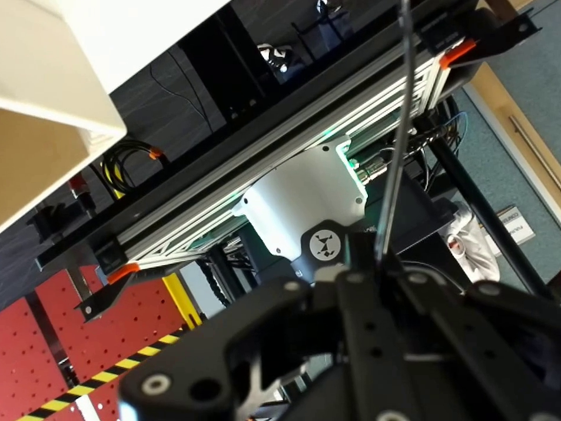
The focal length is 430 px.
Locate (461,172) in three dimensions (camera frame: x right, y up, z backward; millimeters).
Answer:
(292, 61, -694)

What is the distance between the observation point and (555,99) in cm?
211.8

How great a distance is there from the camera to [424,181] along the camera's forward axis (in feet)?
2.799

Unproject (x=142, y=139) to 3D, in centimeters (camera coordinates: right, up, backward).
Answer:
(-67.7, 34.8, -212.9)

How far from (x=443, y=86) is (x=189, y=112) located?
1681mm

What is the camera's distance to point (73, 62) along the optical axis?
18.5 cm

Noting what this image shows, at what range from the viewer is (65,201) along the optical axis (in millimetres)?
596

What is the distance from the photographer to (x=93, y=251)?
54.8 cm

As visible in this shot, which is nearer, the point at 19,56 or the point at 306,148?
the point at 19,56

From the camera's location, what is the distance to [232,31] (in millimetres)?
1322

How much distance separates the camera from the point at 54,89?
162 mm

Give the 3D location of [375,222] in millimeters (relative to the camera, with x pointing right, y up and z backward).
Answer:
(150, -19, -680)

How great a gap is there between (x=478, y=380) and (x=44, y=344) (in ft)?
13.558

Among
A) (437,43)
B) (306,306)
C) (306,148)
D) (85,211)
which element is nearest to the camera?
(306,306)

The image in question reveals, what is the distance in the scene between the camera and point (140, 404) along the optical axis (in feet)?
0.264

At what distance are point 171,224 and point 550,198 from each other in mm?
2140

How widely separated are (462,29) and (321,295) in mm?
429

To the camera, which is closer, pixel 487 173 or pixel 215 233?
pixel 215 233

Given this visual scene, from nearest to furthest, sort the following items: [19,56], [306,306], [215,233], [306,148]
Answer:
1. [306,306]
2. [19,56]
3. [306,148]
4. [215,233]

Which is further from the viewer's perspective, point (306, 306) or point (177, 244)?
point (177, 244)

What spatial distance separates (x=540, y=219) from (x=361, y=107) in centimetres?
202.3

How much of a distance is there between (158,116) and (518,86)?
5.815ft

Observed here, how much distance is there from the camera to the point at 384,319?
0.329ft
